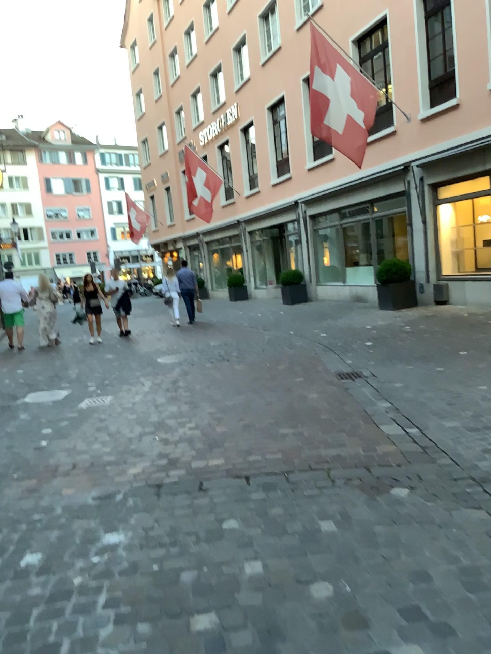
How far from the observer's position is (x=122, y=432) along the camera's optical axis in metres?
4.62

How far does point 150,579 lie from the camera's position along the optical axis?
7.45ft

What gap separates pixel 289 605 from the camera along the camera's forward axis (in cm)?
201

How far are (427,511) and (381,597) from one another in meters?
0.80

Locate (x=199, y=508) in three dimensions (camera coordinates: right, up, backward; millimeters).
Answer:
(-243, -1019, -2939)

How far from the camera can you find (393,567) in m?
2.22

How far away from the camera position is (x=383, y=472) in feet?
10.6

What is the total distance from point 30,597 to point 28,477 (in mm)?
1609

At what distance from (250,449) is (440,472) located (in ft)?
4.18

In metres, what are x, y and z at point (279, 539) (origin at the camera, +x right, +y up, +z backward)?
(0.16, -1.02, -2.52)

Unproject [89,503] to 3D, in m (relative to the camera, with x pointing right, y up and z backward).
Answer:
(-0.90, -1.07, -3.16)

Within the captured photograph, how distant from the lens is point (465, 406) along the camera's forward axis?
172 inches

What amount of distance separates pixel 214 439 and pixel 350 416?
3.68ft

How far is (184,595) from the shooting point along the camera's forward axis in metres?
2.14

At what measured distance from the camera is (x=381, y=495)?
9.57ft

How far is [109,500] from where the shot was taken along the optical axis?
317cm
